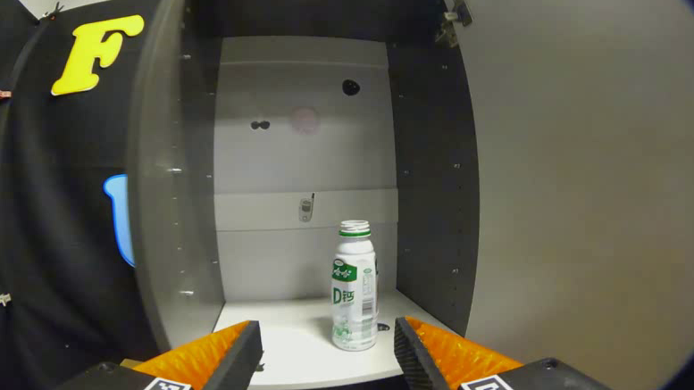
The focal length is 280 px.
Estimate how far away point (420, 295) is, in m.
0.466
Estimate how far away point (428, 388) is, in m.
0.077
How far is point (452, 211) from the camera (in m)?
0.378
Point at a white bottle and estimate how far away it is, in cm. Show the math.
Position in the image: (353, 263)
Endpoints: (331, 285), (376, 285)
Size in the image = 376 - 331 = 45 px
Actual size ≈ 5.6 cm
Distance = focal length × actual size / size in the image = 280 × 5.6 / 45 = 34.8 cm
